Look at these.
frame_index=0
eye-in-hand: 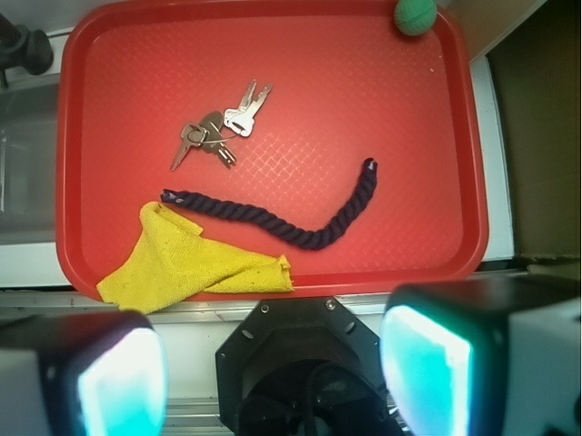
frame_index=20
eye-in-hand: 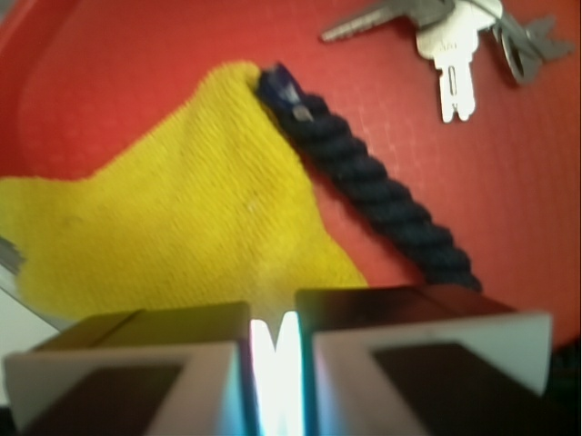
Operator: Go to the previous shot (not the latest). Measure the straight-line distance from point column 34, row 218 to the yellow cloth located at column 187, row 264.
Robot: 166 millimetres or so.
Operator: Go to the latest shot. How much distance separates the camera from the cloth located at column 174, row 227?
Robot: Maybe 104 millimetres.
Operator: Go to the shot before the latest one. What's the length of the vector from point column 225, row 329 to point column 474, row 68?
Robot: That's roughly 366 millimetres.
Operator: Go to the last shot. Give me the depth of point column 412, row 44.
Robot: About 110 millimetres.
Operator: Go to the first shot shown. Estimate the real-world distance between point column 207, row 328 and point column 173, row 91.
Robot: Straight line: 229 millimetres.
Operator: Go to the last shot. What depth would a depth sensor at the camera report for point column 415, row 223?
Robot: Depth: 102 millimetres.
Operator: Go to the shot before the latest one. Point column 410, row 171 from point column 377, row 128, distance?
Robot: Approximately 53 millimetres.
